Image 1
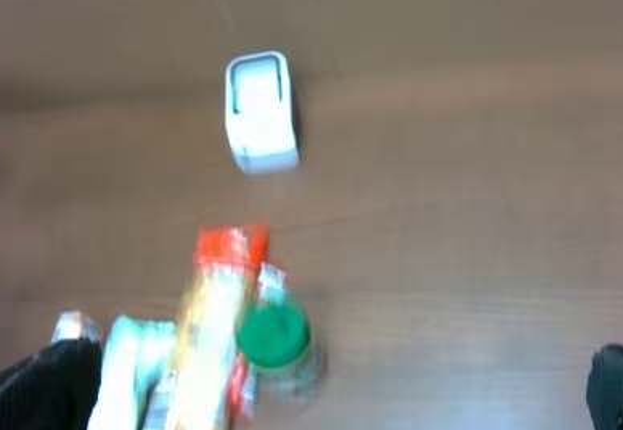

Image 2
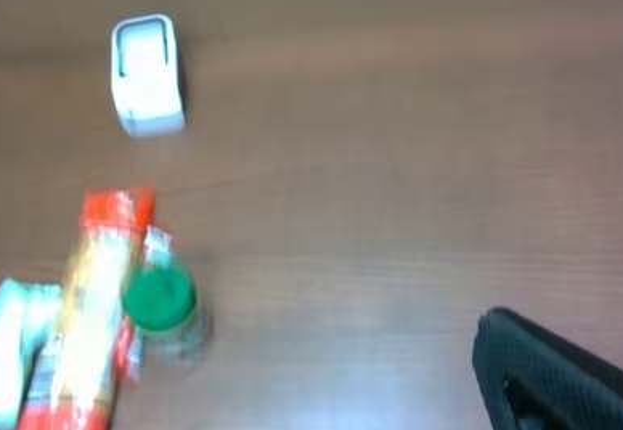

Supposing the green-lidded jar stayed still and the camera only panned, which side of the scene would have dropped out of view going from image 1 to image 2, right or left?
Left

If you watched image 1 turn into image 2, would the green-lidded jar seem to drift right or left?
Left

